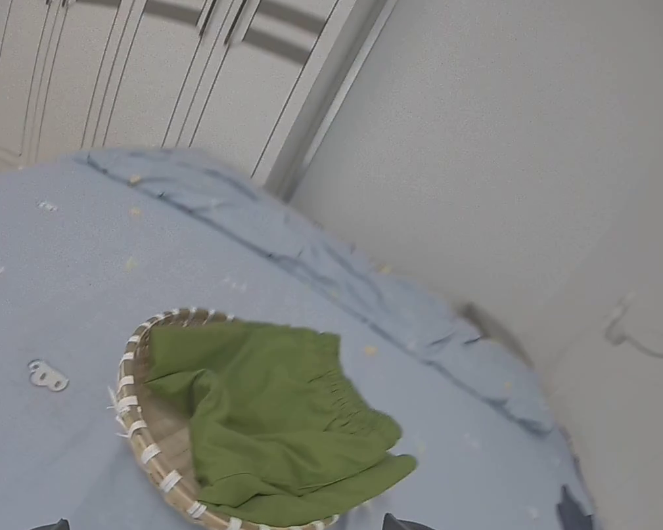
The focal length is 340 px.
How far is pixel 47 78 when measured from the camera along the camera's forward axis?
1185 millimetres

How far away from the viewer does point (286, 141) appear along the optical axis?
4.344ft

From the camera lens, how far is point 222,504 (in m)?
0.191

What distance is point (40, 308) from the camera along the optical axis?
0.329m

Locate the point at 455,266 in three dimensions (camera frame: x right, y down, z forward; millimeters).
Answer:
(673, -11, 1922)

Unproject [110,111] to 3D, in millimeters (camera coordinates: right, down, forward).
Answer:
(-878, -719, 1251)

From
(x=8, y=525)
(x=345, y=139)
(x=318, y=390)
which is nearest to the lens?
(x=8, y=525)

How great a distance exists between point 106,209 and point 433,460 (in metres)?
0.820

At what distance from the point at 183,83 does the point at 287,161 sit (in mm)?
555

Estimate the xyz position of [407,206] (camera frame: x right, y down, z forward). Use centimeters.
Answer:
(39.1, -30.4, 185.0)

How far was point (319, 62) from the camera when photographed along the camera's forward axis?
1195mm

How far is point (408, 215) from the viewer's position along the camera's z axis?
186.4cm

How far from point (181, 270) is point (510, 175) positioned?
1745 millimetres

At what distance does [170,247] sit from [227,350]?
0.357 metres

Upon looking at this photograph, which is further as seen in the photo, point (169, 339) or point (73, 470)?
point (169, 339)

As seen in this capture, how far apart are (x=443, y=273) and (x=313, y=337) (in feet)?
5.419

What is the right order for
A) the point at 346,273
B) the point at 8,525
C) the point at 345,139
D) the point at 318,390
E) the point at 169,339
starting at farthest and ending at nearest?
the point at 345,139, the point at 346,273, the point at 318,390, the point at 169,339, the point at 8,525

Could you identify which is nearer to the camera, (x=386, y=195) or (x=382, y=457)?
(x=382, y=457)

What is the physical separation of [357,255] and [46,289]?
1.041 m

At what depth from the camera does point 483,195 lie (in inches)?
71.24

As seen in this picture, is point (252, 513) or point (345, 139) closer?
point (252, 513)

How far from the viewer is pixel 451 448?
0.616 meters

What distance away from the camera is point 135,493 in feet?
0.727
